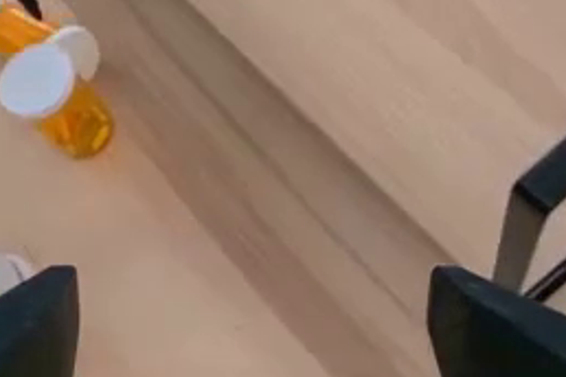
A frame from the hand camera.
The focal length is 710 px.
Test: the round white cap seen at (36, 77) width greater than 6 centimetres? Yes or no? no
